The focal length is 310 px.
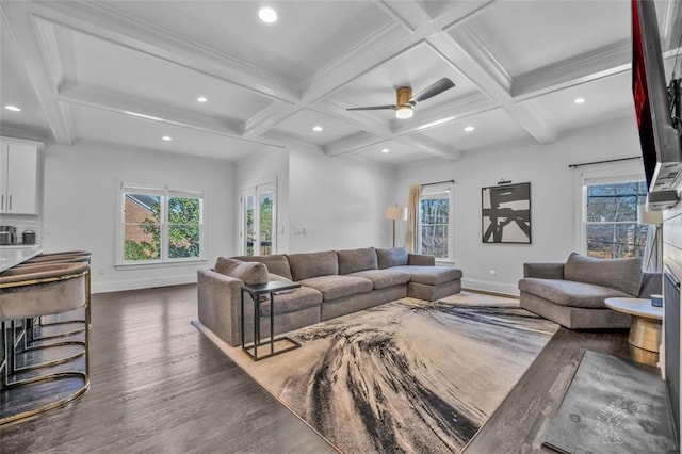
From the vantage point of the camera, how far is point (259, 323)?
10.2 feet

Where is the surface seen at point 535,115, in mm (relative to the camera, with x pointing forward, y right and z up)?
(4098, 2600, 1489)

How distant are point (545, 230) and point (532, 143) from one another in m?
1.52

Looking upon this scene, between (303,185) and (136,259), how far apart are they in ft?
11.7

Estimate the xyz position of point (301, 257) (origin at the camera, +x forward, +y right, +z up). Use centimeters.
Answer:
(446, -58, -44)

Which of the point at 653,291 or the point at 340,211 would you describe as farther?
the point at 340,211

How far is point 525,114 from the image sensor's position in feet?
12.9

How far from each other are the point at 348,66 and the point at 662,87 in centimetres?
231

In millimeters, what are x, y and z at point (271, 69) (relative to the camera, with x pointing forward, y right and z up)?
(3162, -720, 1621)

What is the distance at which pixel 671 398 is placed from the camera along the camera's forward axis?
200 cm

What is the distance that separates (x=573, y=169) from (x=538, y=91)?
236 centimetres

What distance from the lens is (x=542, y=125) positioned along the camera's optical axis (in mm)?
4406

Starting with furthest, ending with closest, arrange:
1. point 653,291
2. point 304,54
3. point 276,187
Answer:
1. point 276,187
2. point 653,291
3. point 304,54

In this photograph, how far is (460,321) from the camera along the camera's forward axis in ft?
12.6

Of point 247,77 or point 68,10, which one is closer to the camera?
point 68,10

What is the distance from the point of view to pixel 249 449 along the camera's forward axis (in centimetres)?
163

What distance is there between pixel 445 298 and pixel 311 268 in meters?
2.30

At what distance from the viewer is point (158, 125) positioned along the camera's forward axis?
4.70m

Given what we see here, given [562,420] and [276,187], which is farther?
[276,187]

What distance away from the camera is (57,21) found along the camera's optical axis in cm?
220

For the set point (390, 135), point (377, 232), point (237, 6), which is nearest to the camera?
point (237, 6)

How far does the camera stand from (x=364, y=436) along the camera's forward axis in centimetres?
173

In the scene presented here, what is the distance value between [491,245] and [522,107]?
279 centimetres
